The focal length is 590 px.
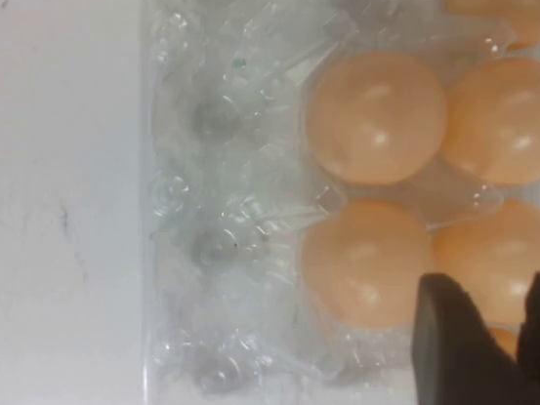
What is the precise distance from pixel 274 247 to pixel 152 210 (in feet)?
0.164

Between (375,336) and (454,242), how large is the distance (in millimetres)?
58

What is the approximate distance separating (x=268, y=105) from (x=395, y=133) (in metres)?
0.056

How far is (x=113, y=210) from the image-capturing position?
8.87 inches

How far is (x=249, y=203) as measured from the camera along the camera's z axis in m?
0.232

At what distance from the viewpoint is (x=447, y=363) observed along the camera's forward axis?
0.080 metres

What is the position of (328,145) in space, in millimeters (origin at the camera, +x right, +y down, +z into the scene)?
(20, -20, 205)

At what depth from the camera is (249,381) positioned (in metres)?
0.242

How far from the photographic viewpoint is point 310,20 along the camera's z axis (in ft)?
0.745

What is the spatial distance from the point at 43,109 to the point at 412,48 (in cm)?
13.7

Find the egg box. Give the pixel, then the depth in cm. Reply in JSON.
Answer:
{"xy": [219, 158], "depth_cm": 22.9}

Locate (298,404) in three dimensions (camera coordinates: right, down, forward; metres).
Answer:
(0.012, 0.085, 0.247)

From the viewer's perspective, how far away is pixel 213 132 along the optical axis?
0.228 m

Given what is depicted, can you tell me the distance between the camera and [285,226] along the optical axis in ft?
0.765

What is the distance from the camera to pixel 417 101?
7.70 inches
